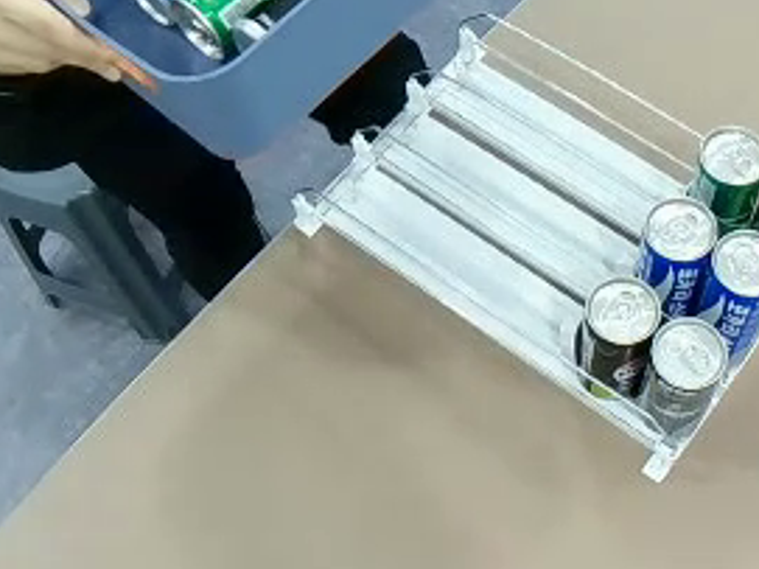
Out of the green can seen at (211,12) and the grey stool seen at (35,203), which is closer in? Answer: Comparing the green can seen at (211,12) with the grey stool seen at (35,203), the nearer to the camera is the green can.
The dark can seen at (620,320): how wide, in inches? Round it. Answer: The real width of the dark can seen at (620,320) is roughly 2 inches.
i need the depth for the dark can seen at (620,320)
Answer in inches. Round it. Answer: Measured from the camera, the dark can seen at (620,320) is 27 inches away.
